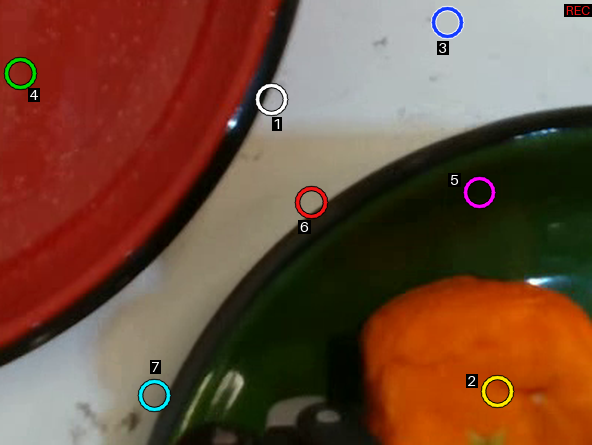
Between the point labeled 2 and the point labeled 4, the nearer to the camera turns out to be the point labeled 2.
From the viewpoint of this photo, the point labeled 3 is 229mm away.
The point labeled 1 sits 232mm from the camera.
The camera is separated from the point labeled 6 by 229mm.
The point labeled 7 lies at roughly 230mm from the camera.
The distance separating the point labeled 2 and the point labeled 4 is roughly 143mm.
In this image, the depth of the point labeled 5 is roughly 208mm.
